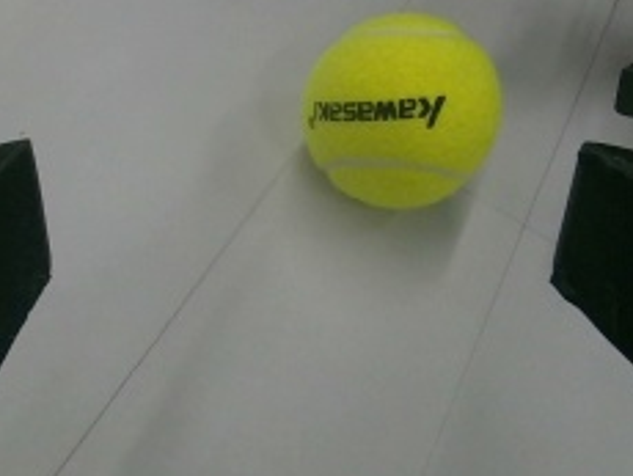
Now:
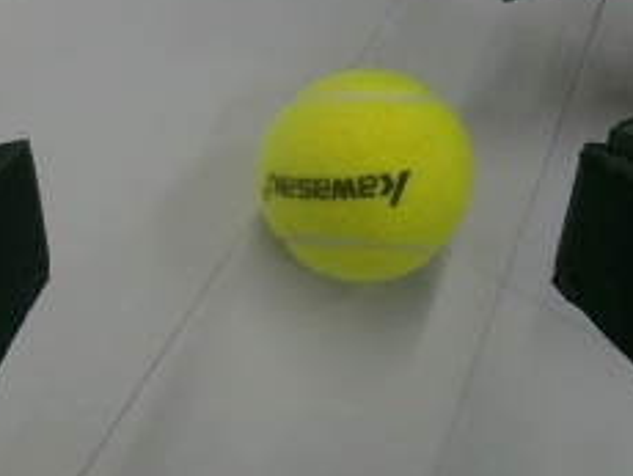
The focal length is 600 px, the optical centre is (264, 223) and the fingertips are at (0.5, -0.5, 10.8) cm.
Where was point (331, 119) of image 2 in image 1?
[375, 49]
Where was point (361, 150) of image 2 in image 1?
[401, 76]
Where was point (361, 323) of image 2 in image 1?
[393, 251]
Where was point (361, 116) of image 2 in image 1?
[402, 47]
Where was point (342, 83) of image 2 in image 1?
[384, 22]
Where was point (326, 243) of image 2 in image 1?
[366, 165]
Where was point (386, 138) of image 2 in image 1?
[425, 66]
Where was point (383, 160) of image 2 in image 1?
[422, 86]
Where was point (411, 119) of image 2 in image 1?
[447, 51]
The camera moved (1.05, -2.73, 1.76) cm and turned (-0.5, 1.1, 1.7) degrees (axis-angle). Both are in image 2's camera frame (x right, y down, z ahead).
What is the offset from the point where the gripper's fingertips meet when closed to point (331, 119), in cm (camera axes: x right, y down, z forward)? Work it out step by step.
In image 1: (375, 49)
Lens distortion: small
Corrected for the turn = (375, 49) rotated by (0.5, -1.1, -1.7) degrees = (358, 41)
Disparity in y = 41 - 119 = -78 px
Pixels from centre = 41 - 223 = -182 px
Depth = (focal length * move down - pixels from centre * move ahead) / disparity = (600 * (-2.73) - (-182) * 1.76) / (-78) = (-1638 - (-320.32)) / (-78) = -1317.68 / (-78) = 16.9 cm
Right of the camera = (x - centre x) * depth / focal length = (331 - 264) * 16.9 / 600 = 1.9 cm
Down from the camera = (y - centre y) * depth / focal length = (119 - 223) * 16.9 / 600 = -2.9 cm
Offset = (right, down, depth) - fingertips = (1.9, -2.9, 16.9) - (0.5, -0.5, 10.8) = (1.4, -2.4, 6.1) cm
Would the fingertips close on that exact spot? no
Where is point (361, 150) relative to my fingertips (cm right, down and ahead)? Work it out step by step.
In image 1: (401, 76)
Lens distortion: small
Corrected for the turn = (401, 76) rotated by (0.5, -1.1, -1.7) degrees = (385, 67)
Disparity in y = 67 - 150 = -83 px
Pixels from centre = 67 - 223 = -156 px
Depth = (focal length * move down - pixels from centre * move ahead) / disparity = (600 * (-2.73) - (-156) * 1.76) / (-83) = (-1638 - (-274.56)) / (-83) = -1363.44 / (-83) = 16.4 cm
Right of the camera = (x - centre x) * depth / focal length = (361 - 264) * 16.4 / 600 = 2.7 cm
Down from the camera = (y - centre y) * depth / focal length = (150 - 223) * 16.4 / 600 = -2.0 cm
Offset = (right, down, depth) - fingertips = (2.7, -2.0, 16.4) - (0.5, -0.5, 10.8) = (2.2, -1.5, 5.6) cm
Would the fingertips close on that exact spot? no
